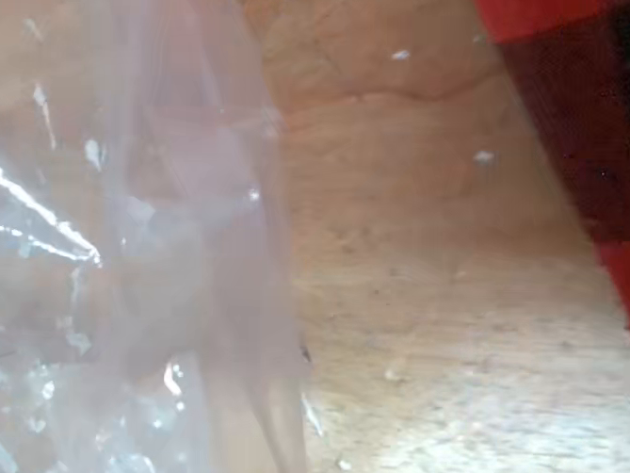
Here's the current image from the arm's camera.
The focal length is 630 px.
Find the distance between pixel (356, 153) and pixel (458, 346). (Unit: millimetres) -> approximately 48mm
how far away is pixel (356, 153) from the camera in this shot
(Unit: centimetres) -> approximately 15.8cm
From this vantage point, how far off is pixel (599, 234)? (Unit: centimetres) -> approximately 13.1cm
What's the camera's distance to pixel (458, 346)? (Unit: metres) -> approximately 0.158m
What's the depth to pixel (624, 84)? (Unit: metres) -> approximately 0.121m
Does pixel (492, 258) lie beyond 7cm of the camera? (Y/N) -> Y
